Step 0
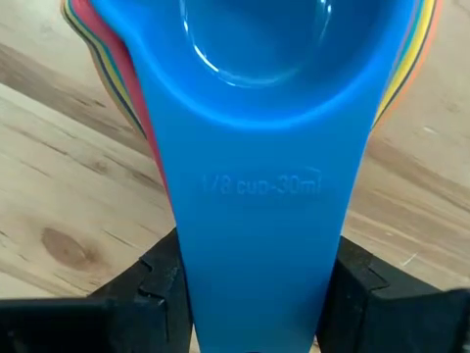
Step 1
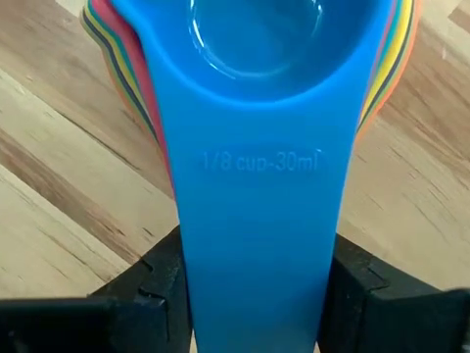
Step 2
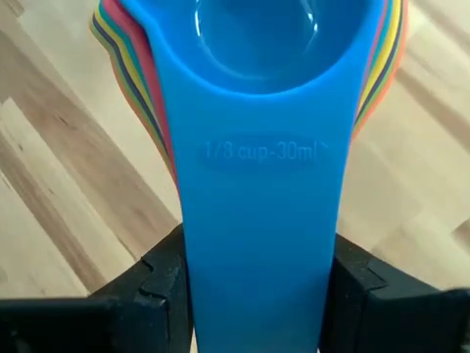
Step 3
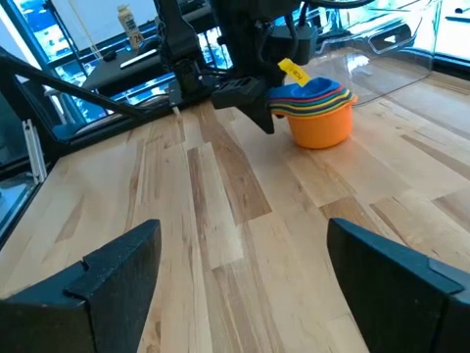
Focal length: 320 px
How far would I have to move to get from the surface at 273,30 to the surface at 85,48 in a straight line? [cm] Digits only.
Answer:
357.3
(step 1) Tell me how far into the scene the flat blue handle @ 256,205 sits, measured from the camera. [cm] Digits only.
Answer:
7.1
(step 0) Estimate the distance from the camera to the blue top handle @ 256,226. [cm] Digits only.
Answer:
7.3
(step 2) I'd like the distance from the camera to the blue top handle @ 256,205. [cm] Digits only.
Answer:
7.2
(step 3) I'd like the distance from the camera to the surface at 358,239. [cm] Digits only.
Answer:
8.8
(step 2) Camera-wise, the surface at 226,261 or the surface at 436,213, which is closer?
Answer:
surface at 226,261
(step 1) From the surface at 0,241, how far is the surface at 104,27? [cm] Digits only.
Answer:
16.2
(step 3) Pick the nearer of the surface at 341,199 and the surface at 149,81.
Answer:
surface at 341,199
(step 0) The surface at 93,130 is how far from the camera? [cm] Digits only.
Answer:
14.2
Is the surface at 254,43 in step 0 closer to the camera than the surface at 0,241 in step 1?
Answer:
Yep.
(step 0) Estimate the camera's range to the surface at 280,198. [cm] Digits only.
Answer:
7.1
